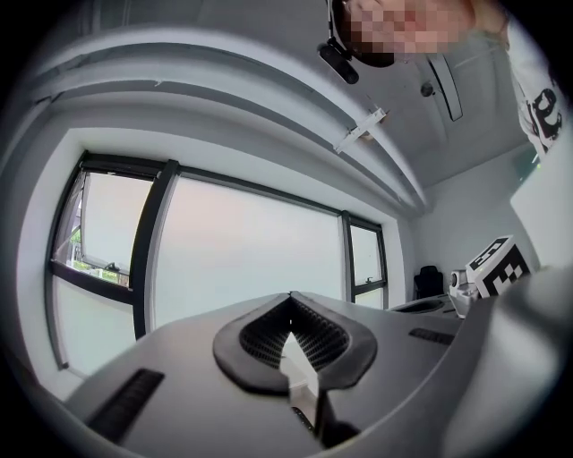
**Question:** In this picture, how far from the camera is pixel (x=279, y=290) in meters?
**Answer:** 0.954 m.

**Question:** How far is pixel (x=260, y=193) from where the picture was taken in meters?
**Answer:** 1.066 m.

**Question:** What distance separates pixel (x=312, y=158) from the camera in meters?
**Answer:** 0.997 m.

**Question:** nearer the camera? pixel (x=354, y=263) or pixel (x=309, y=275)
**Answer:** Pixel (x=309, y=275).

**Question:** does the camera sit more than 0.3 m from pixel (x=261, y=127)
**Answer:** Yep.

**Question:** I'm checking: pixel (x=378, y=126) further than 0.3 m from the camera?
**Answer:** Yep.

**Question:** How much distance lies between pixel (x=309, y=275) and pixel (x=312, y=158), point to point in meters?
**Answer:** 0.965 m.

